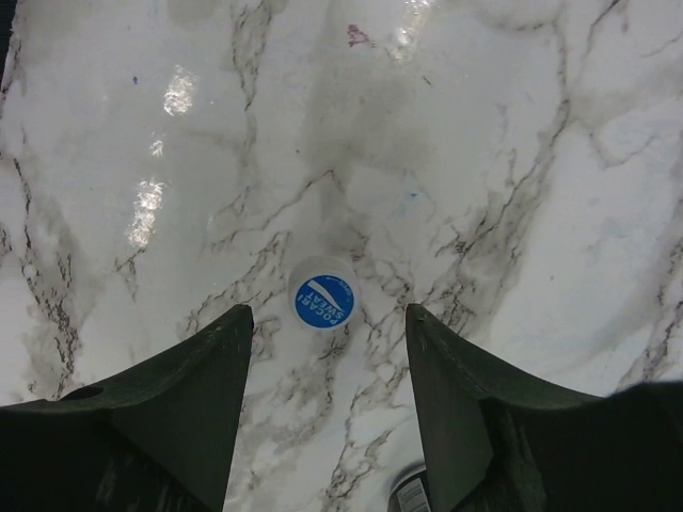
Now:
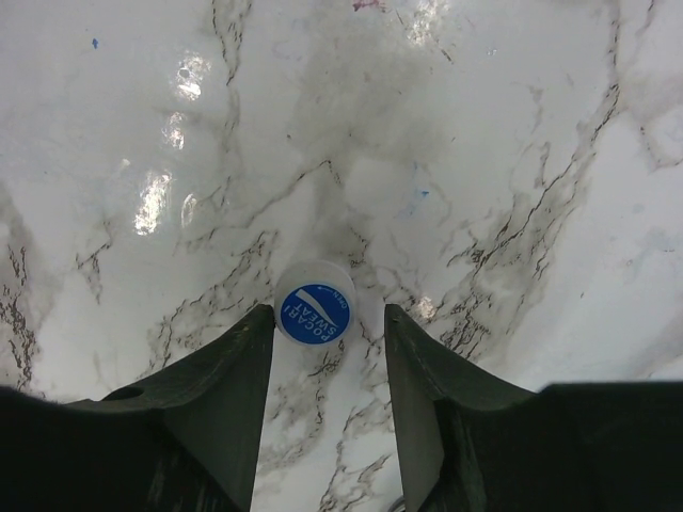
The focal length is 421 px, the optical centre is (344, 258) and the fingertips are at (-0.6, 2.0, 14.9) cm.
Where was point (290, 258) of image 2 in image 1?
[301, 255]
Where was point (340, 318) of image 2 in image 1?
[346, 304]
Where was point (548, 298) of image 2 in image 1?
[522, 281]
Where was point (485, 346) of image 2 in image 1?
[471, 326]
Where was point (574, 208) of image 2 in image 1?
[540, 203]
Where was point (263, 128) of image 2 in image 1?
[275, 145]
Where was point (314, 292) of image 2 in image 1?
[323, 281]
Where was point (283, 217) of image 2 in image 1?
[294, 219]
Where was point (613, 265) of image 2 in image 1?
[575, 250]
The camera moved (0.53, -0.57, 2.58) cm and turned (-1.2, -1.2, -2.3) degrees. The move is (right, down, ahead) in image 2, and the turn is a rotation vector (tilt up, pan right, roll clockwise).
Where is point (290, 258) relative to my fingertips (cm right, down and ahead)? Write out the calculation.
Match in image 1: (301, 255)
Lens distortion: small
With the camera's turn undone = (301, 255) rotated by (1.2, 1.2, 2.3) degrees = (310, 245)
Disparity in x = 310 - 290 = 20 px
Pixels from centre = 310 - 344 = -34 px
Depth = (focal length * move right - pixels from centre * move ahead) / disparity = (421 * 0.53 - (-34) * 2.58) / 20 = (223.13 - (-87.72)) / 20 = 310.85 / 20 = 15.5 cm
Right of the camera = (x - centre x) * depth / focal length = (290 - 344) * 15.5 / 421 = -2.0 cm
Down from the camera = (y - centre y) * depth / focal length = (258 - 258) * 15.5 / 421 = 0.0 cm
From the fingertips = (right, down, depth) - fingertips = (-2.0, 0.0, 15.5) - (-0.6, 2.0, 14.9) = (-1.4, -2.0, 0.6) cm
Would closing now pinch that exact spot? no
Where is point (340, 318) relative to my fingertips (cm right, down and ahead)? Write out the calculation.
Match in image 1: (346, 304)
Lens distortion: small
With the camera's turn undone = (346, 304) rotated by (1.2, 1.2, 2.3) degrees = (353, 295)
Disparity in y = 295 - 318 = -23 px
Pixels from centre = 295 - 258 = 37 px
Depth = (focal length * move down - pixels from centre * move ahead) / disparity = (421 * (-0.57) - 37 * 2.58) / (-23) = (-239.97 - 95.46) / (-23) = -335.43 / (-23) = 14.6 cm
Right of the camera = (x - centre x) * depth / focal length = (340 - 344) * 14.6 / 421 = -0.1 cm
Down from the camera = (y - centre y) * depth / focal length = (318 - 258) * 14.6 / 421 = 2.1 cm
From the fingertips = (right, down, depth) - fingertips = (-0.1, 2.1, 14.6) - (-0.6, 2.0, 14.9) = (0.5, 0.1, -0.3) cm
Would closing now pinch that exact spot? yes
